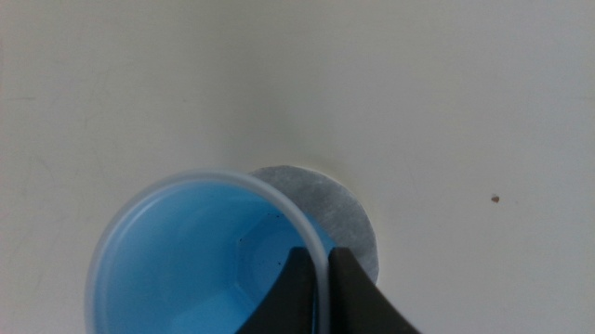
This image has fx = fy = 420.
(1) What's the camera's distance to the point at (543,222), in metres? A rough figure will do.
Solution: 0.18
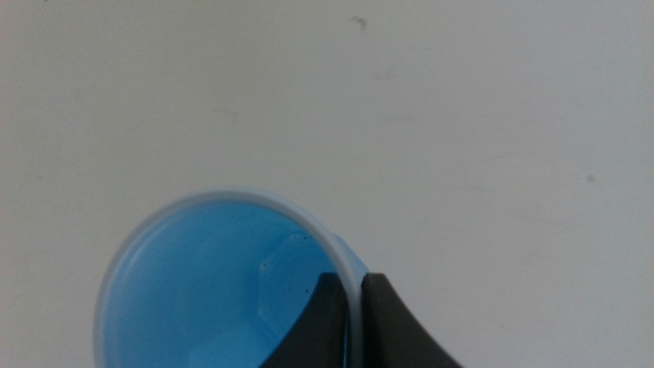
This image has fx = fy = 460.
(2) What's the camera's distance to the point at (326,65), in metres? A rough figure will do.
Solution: 0.32
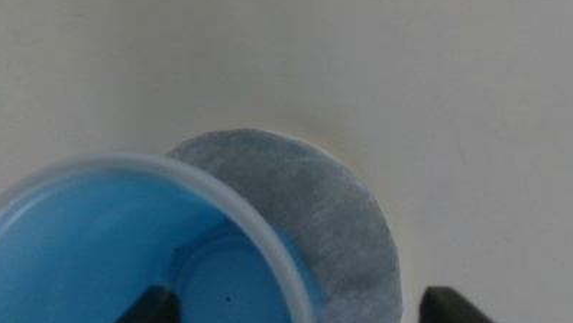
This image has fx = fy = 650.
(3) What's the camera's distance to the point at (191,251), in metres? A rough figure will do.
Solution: 0.18
